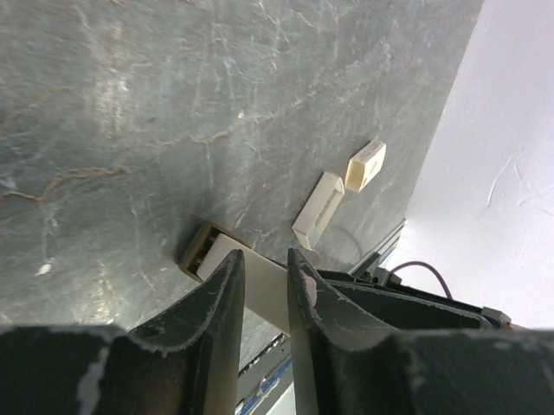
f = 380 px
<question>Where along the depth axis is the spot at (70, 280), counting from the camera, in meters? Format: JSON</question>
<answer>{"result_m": 0.130}</answer>
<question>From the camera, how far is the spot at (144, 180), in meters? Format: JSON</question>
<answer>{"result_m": 0.142}</answer>
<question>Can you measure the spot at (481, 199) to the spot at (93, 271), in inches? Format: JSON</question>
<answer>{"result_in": 29.7}</answer>
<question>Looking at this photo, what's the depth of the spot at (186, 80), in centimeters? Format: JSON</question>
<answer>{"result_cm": 14.2}</answer>
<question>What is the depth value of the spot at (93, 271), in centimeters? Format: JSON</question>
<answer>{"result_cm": 13.8}</answer>
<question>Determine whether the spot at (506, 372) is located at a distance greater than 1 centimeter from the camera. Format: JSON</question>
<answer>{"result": true}</answer>
